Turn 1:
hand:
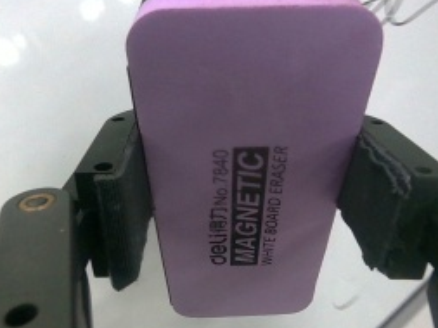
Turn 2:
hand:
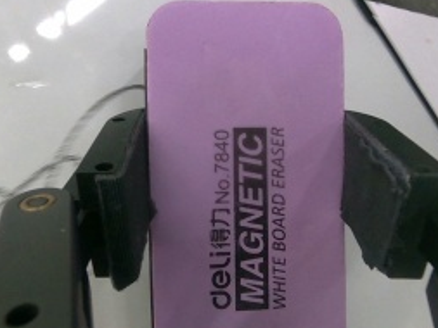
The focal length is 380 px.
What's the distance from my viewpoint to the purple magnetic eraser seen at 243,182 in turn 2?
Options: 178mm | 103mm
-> 103mm
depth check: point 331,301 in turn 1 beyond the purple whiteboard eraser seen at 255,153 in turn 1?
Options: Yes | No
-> Yes
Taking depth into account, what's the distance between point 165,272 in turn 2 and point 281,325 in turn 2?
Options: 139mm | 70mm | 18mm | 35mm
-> 35mm
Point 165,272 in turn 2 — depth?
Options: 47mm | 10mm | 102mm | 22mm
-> 102mm
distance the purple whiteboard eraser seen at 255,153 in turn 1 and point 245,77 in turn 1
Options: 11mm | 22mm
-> 22mm
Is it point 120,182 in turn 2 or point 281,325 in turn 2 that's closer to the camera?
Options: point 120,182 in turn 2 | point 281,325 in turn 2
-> point 120,182 in turn 2
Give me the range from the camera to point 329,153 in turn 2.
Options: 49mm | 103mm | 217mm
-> 103mm
